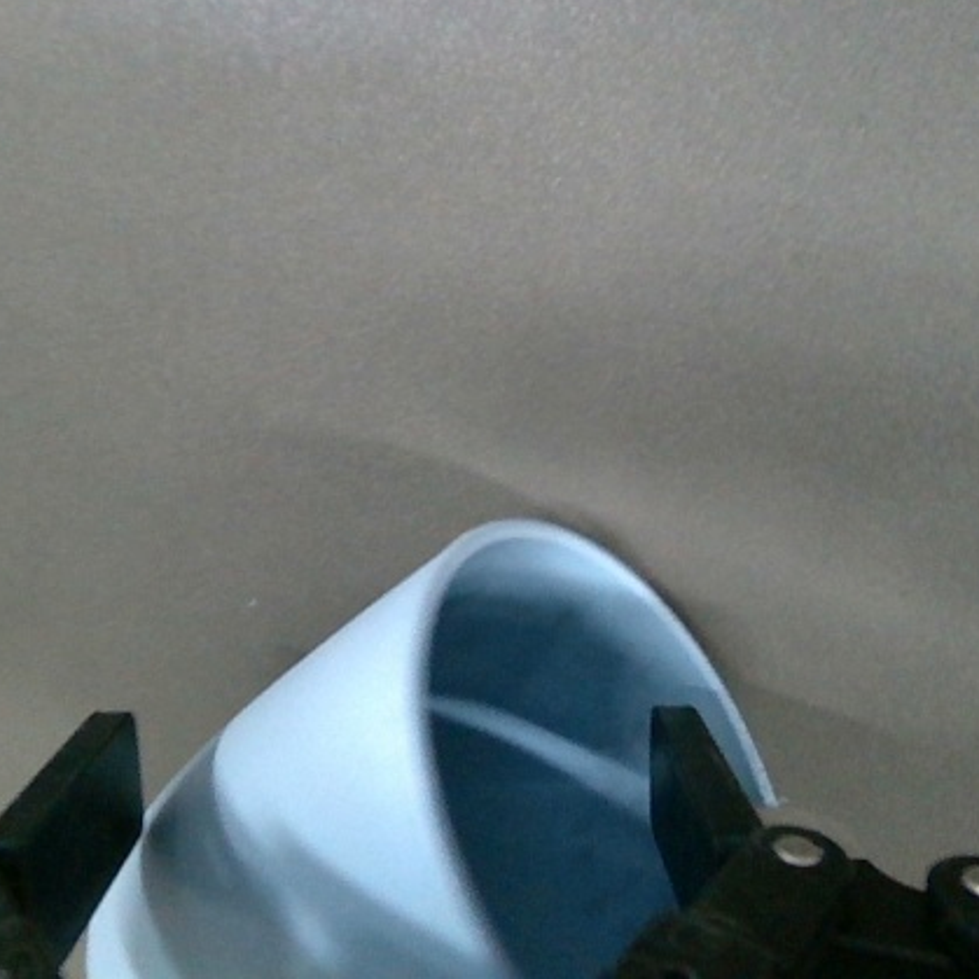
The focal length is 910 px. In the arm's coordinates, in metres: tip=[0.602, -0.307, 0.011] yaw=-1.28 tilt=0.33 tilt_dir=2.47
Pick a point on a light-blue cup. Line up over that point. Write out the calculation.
Light-blue cup: pixel (332, 793)
Where the gripper would land: (416, 737)
Error right in the picture: about 0.006 m (as if seen from straight overhead; perspective puts the point's pixel left of the landing spot)
Error up in the picture: about 0.027 m (as if seen from straight overhead; perspective puts the point's pixel below the landing spot)
Picture right, in the arm's axes = (cos(yaw), sin(yaw)) = (cos(-1.28), sin(-1.28)) = (0.287, -0.958)
Picture up, in the arm's axes = (-sin(yaw), cos(yaw)) = (0.958, 0.287)
Move = error right * picture right + error up * picture up = 0.006 * (0.287, -0.958) + 0.027 * (0.958, 0.287) = (0.028, 0.002) m
Target = tip + move = (0.602, -0.307) + (0.028, 0.002) = (0.630, -0.305) m
Distance to move = sqrt(0.028^2 + 0.002^2) = 0.028 m
Already lined up (within 0.02 m)? 0.028 >= 0.02, so no
